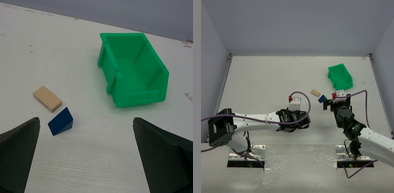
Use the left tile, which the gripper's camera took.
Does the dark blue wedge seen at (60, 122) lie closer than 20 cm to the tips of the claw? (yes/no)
Yes
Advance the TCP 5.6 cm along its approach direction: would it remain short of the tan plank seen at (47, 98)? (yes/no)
Yes
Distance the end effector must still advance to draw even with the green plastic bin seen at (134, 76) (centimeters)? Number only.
23.4
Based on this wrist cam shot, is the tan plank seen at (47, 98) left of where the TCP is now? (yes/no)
Yes
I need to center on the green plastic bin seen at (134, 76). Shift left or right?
right
